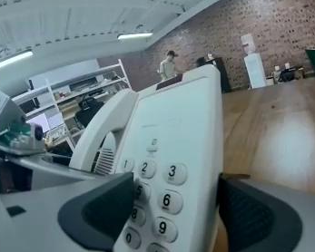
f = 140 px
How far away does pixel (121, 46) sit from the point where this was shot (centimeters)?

Depth: 399.7 cm.

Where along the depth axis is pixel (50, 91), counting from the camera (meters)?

Around 2.579 m.

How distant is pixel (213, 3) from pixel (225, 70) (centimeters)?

That's roughly 176.8 cm.

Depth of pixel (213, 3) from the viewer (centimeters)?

It's 234.1 cm away.

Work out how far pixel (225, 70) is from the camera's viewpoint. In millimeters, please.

Estimated at 3042 mm.

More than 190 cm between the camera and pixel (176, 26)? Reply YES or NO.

YES.

